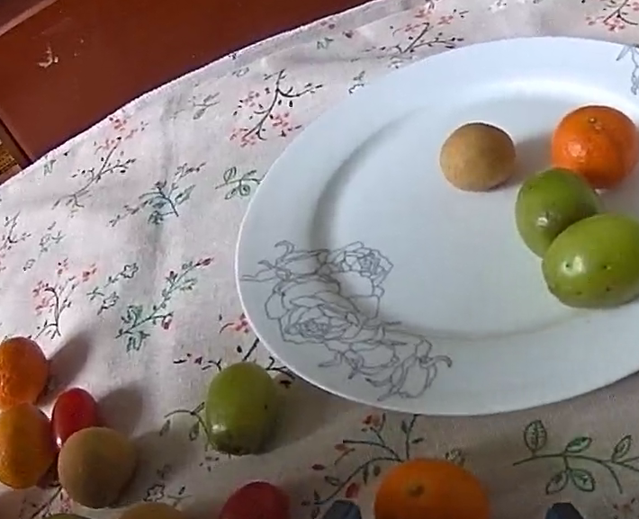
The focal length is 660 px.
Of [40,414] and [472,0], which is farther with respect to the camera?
[472,0]

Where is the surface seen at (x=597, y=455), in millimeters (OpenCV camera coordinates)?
(77, 54, 170)

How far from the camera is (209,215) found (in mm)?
331

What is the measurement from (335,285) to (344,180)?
6.3cm

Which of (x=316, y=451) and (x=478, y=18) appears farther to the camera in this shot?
(x=478, y=18)

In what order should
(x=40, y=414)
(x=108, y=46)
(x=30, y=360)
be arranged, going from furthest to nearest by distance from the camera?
1. (x=108, y=46)
2. (x=30, y=360)
3. (x=40, y=414)

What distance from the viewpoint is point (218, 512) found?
0.207 m

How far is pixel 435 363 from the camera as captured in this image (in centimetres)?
20.1

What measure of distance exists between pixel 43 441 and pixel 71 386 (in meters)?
0.040

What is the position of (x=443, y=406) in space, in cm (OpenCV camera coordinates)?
(3.5, 4.2, 18.6)

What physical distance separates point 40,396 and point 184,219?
0.112 metres

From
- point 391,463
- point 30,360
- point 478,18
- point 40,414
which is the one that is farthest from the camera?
point 478,18

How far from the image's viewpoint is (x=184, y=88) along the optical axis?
0.420 metres

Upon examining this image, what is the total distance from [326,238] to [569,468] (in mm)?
138

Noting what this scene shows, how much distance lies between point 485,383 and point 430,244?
0.075 meters

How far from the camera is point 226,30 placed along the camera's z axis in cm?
41.2

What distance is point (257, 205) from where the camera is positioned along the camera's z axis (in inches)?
11.50

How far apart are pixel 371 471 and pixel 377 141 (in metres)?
0.161

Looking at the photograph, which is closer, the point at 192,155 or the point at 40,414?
the point at 40,414

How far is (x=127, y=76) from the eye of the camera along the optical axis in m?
0.429

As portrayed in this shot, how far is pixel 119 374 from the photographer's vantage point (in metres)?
0.275

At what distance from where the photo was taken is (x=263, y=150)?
1.149 ft

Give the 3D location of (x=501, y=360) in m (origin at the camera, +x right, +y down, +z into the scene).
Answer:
(0.054, 0.030, 0.194)
